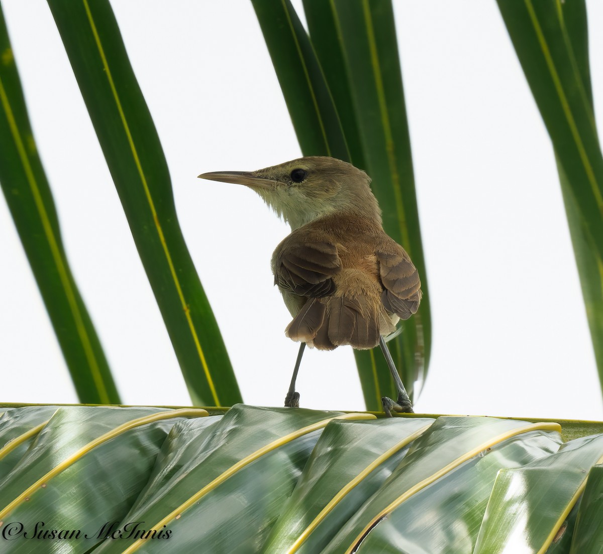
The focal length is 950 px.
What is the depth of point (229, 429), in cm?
18.4
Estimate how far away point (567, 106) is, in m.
0.216
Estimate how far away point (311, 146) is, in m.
0.253
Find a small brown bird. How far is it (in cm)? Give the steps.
Pixel: (334, 261)
Opposite edges: (293, 161), (400, 410)
Apparent size = √((400 − 293)² + (410 − 161)²) = 271 px
Real size ≈ 8.0 cm
Distance from the camera = focal length × real size ÷ apparent size = 950 × 8.0 ÷ 271 = 28.0 cm
